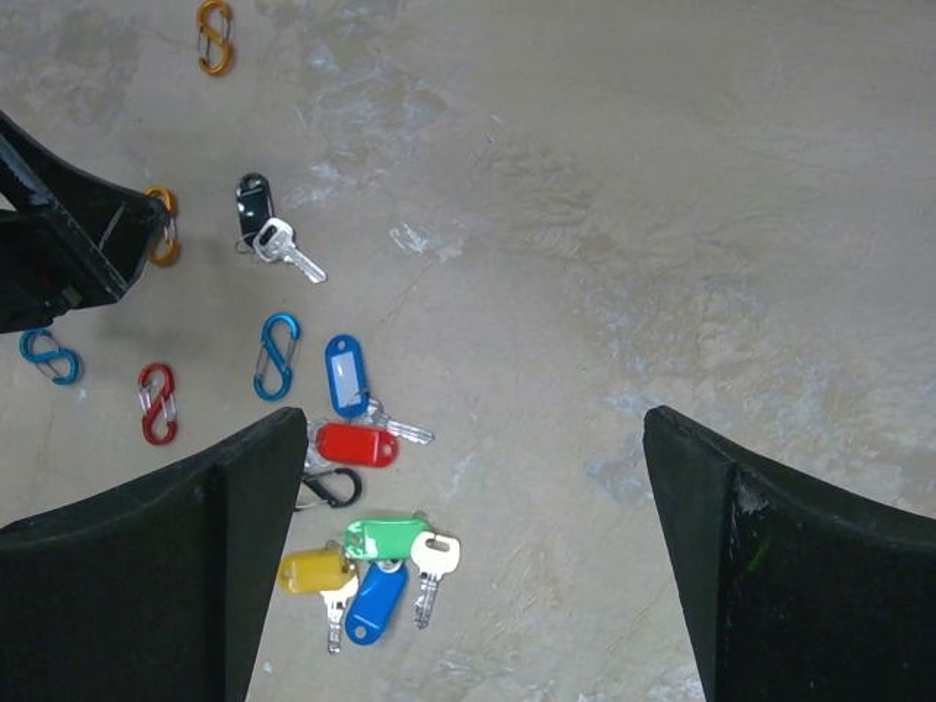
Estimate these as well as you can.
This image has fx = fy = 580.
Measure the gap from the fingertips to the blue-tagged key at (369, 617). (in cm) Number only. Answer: 20.9
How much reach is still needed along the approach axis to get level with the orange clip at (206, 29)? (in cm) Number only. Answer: 31.9
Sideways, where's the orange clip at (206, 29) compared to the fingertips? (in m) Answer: left 0.176
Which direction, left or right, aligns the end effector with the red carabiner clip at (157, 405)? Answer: left
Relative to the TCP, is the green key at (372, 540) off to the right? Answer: no
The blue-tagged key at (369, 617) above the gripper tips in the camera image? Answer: no
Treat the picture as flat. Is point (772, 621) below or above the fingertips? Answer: below
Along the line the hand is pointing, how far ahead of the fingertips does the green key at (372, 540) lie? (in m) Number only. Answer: 0.037
